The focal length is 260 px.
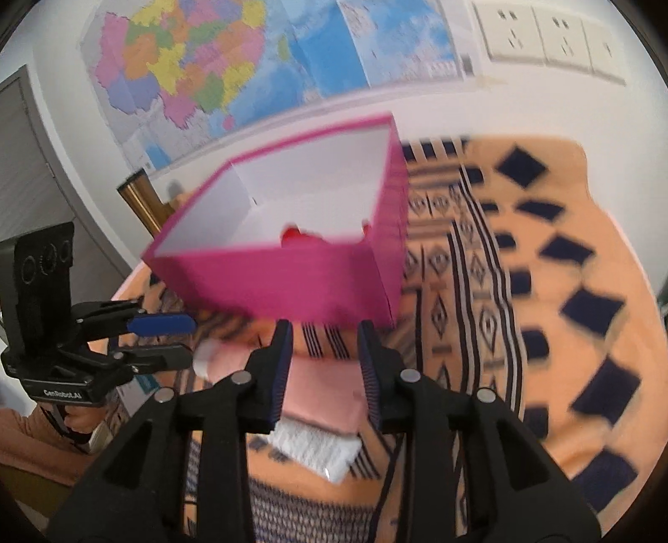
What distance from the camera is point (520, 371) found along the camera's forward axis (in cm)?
14.4

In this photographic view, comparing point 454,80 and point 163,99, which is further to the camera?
point 163,99

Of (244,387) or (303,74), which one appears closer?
(244,387)

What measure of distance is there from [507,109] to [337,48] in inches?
9.74

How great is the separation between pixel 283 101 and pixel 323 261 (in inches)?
13.03

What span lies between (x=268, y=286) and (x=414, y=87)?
12.36 inches

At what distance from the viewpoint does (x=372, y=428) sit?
6.26 inches

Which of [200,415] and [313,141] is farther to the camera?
[313,141]

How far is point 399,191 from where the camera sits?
0.250 m

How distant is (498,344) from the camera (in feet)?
0.547

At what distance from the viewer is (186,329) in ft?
0.571

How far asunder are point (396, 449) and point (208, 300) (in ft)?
0.821

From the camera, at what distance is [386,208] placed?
0.181 meters

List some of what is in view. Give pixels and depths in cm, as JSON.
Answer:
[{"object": "pink tube", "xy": [324, 397], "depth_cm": 17.6}, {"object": "pink box", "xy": [292, 285], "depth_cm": 19.7}, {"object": "patterned cloth", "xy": [544, 293], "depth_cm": 17.2}]

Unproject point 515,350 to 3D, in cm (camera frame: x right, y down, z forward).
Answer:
(14.1, 6.2, 15.7)

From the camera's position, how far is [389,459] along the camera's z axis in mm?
138

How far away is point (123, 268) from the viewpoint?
45.29 inches

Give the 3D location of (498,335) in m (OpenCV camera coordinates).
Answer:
(0.130, 0.052, 0.171)
